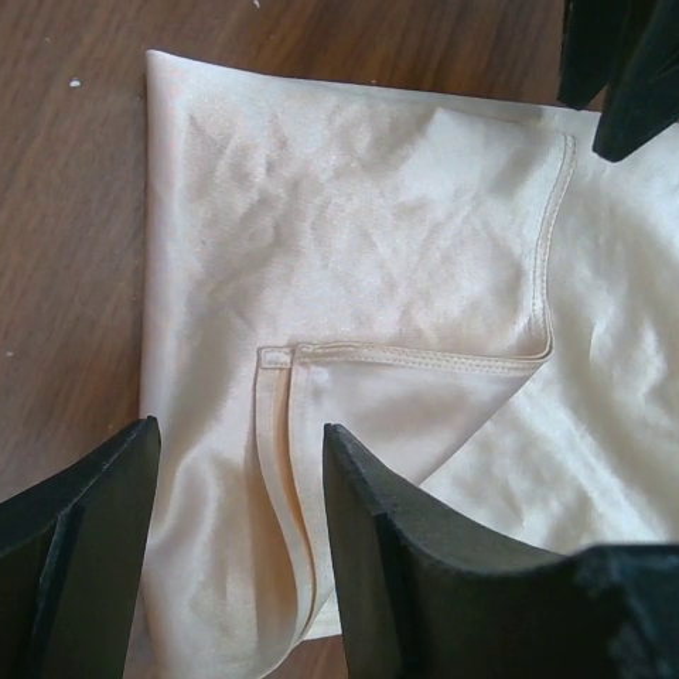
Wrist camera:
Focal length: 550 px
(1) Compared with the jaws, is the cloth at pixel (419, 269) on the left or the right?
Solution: Right, I think.
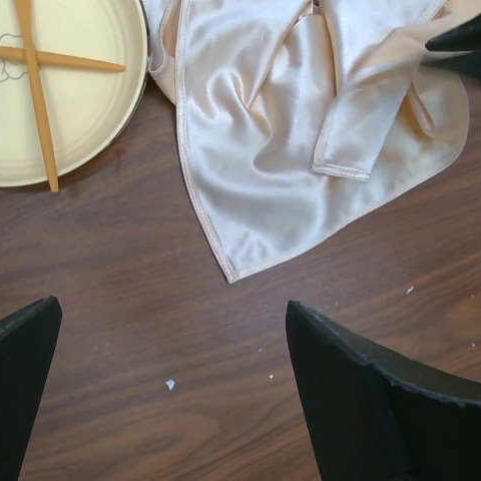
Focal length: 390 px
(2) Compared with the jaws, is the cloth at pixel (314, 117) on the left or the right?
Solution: Right, I think.
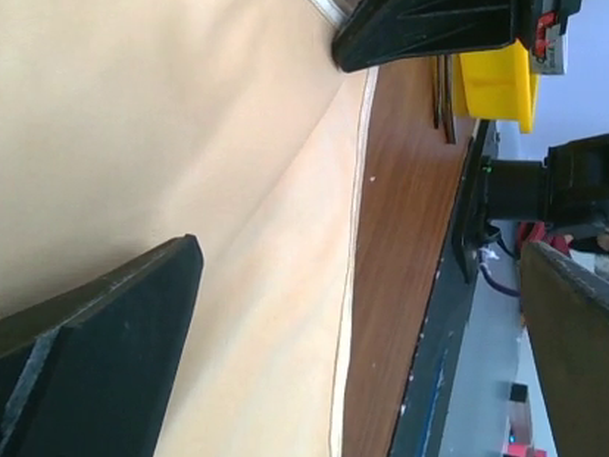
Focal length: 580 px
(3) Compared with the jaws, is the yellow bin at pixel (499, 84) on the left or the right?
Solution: Right, I think.
